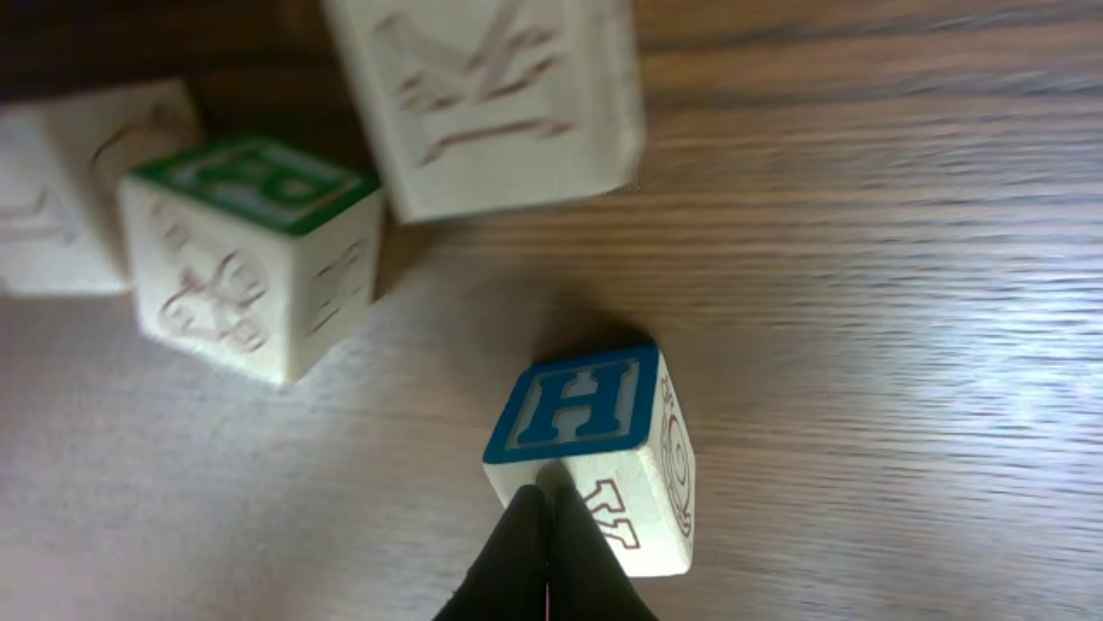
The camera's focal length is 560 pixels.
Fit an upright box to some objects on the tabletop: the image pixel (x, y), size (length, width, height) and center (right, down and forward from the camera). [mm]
- white wooden block: [254, 254], [31, 31, 32], [-49, -12, 101] mm

